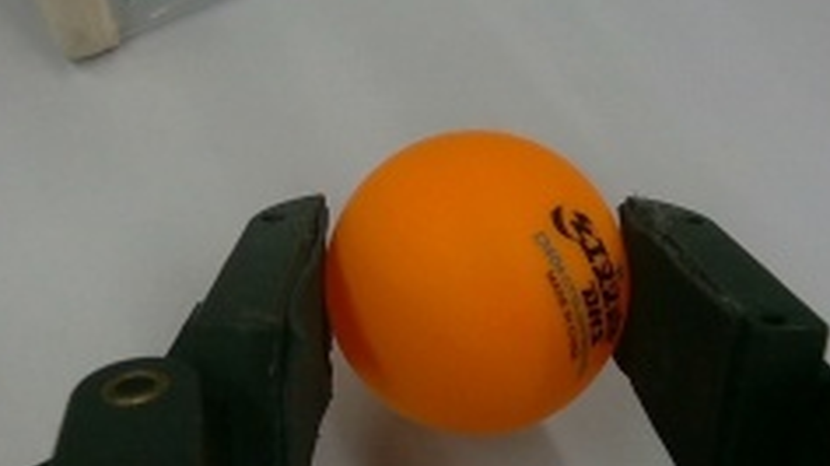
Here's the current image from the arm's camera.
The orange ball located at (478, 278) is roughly 3.1 cm across.
